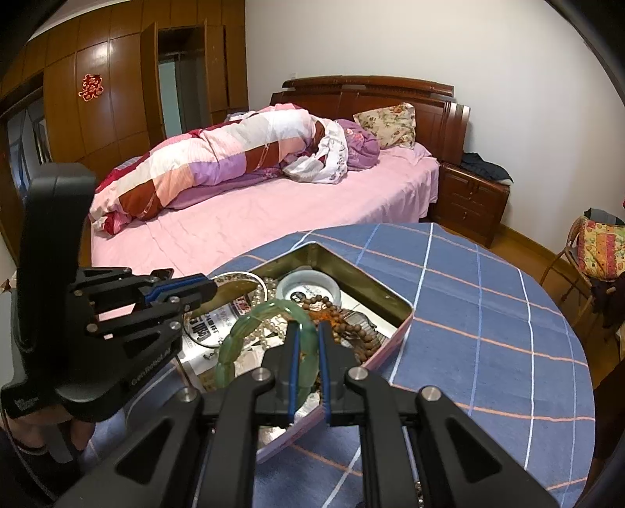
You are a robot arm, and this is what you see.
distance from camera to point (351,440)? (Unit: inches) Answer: It's about 6.0in away.
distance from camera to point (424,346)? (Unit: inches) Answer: It's about 8.6in away.
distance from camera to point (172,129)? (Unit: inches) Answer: It's about 104.1in away.
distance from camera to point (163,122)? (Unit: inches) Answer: It's about 70.3in away.
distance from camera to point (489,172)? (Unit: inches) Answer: It's about 47.1in away.
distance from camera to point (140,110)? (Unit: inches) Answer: It's about 66.5in away.
